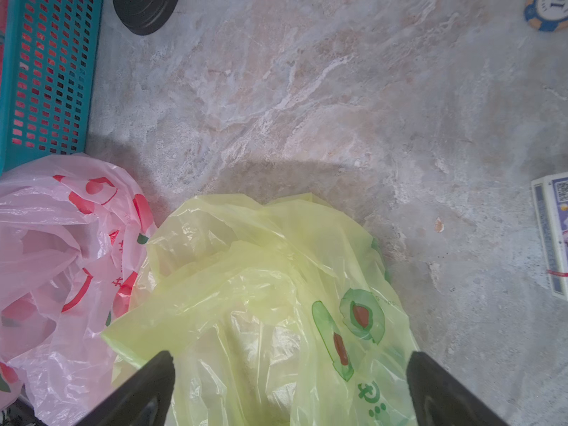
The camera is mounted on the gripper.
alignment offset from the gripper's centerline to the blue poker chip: Right 0.210 m, up 0.143 m
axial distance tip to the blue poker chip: 0.185 m
